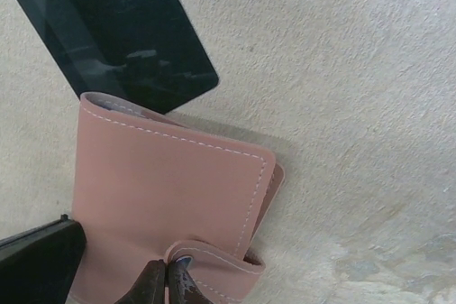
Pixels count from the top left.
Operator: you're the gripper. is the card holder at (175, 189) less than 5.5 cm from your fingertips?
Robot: yes
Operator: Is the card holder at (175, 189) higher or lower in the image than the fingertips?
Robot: higher
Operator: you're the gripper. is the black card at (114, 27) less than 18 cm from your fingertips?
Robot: yes
